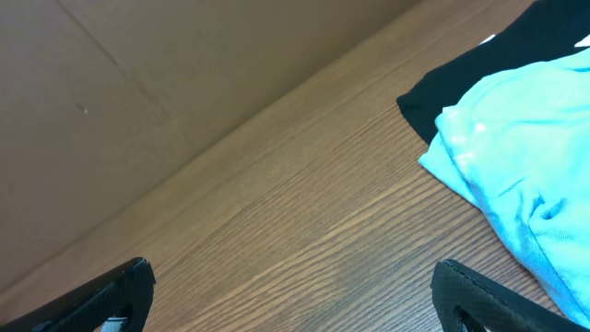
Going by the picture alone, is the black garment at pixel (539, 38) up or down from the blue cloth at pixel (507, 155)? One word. Up.
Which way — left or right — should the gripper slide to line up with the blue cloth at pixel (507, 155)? Right.
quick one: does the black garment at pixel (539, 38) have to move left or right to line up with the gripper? Left.
